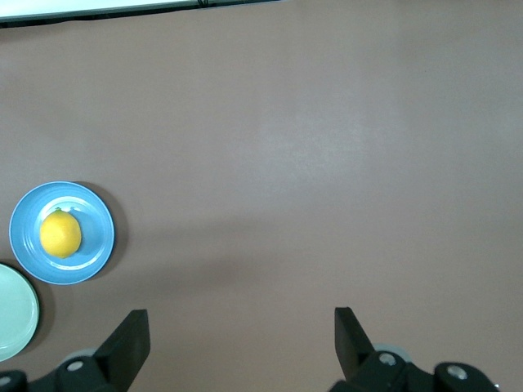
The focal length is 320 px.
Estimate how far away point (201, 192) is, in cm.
61.5
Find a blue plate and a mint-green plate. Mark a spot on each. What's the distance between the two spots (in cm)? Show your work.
Blue plate: at (73, 198), depth ≈ 60.4 cm
Mint-green plate: at (19, 300), depth ≈ 60.6 cm
Gap across the image ≈ 22.5 cm
Depth gap = 60.6 - 60.4 = 0.2 cm
Distance = sqrt(gap across the image^2 + depth gap^2) = sqrt(22.5^2 + 0.2^2) = 22.5 cm
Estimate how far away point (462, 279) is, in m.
0.62
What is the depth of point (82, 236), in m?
0.61
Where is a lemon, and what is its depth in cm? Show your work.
Location: (60, 234)
Edges: (45, 219), (75, 250)
Size in the image = sqrt((75 - 45)^2 + (250 - 219)^2) = 43 px
Actual size ≈ 7.5 cm
Distance from the camera = focal length * actual size / size in the image = 320 * 7.5 / 43 = 55.8 cm
